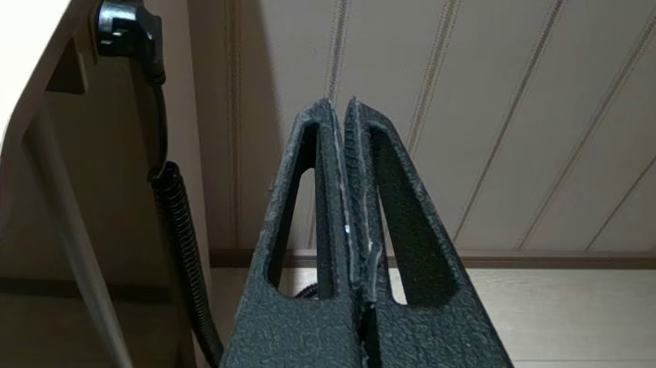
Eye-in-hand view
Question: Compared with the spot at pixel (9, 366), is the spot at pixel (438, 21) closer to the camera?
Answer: yes

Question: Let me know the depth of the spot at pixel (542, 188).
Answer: 0.949m

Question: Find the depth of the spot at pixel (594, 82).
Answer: 0.769m

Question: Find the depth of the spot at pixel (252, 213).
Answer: 1.008m

